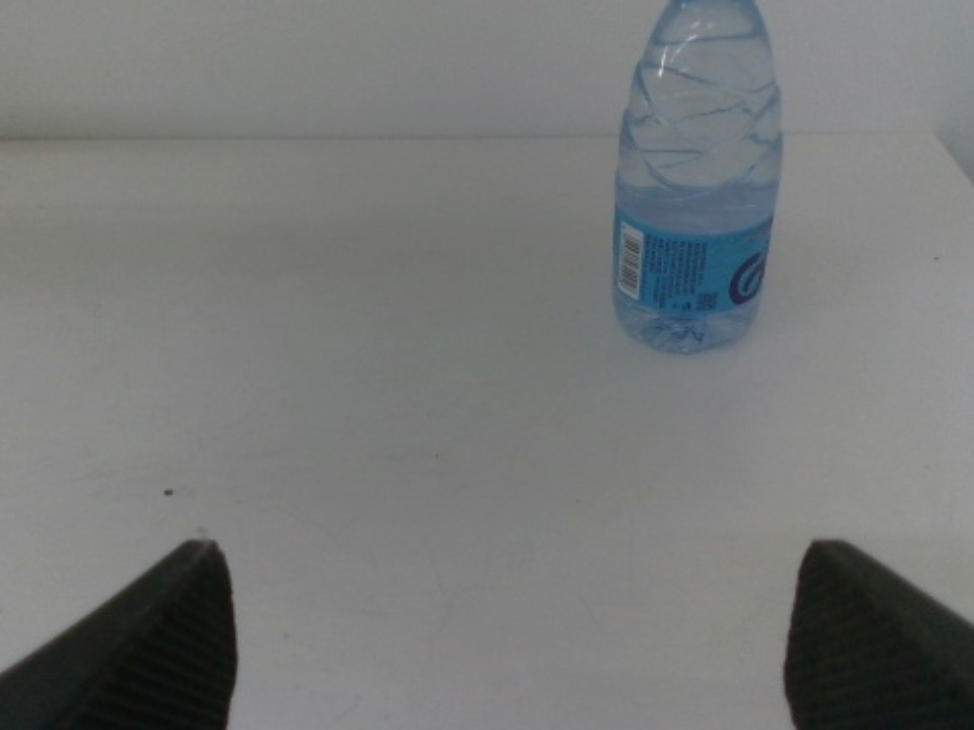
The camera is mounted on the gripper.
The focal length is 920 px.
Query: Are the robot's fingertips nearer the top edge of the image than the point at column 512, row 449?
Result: no
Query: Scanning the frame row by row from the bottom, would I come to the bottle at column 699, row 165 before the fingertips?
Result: no
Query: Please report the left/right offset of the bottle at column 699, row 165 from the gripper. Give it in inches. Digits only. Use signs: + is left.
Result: -3
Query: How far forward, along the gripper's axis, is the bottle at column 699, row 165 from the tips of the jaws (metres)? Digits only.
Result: 0.26
